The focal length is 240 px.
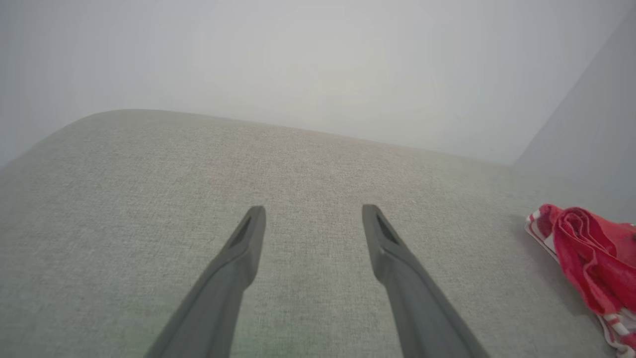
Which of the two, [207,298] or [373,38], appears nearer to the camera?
[207,298]

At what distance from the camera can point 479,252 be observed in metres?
0.225

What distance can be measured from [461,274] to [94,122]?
0.477m

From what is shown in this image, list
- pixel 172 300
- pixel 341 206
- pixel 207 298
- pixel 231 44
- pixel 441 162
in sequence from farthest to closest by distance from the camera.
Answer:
pixel 231 44
pixel 441 162
pixel 341 206
pixel 172 300
pixel 207 298

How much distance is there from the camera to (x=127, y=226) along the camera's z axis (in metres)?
0.197

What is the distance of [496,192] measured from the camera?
31.0cm

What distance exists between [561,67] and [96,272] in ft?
2.928

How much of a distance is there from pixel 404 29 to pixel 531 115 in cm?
43.7

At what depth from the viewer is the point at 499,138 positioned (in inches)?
25.73

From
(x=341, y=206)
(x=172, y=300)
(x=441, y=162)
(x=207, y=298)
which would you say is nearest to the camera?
(x=207, y=298)

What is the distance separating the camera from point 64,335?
13.1 centimetres

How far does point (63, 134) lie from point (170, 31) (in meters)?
0.296

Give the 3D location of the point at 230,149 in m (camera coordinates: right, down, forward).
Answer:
(-0.111, -0.026, 0.310)

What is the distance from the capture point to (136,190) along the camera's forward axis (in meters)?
0.230

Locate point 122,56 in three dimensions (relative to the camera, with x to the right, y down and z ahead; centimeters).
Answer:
(-40.7, -23.8, 48.9)

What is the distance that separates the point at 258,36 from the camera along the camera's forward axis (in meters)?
0.483

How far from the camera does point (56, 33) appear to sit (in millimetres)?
449

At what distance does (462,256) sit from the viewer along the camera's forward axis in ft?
0.720

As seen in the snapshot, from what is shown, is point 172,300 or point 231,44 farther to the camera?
point 231,44

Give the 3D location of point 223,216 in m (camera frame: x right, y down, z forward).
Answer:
(-0.085, 0.043, 0.221)

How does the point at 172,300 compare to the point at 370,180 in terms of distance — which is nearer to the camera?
the point at 172,300

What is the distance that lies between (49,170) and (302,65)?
17.38 inches

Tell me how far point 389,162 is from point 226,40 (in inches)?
16.08
